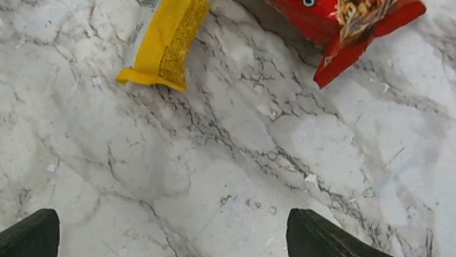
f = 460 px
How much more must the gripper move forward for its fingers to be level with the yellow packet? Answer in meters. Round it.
0.20m or so.
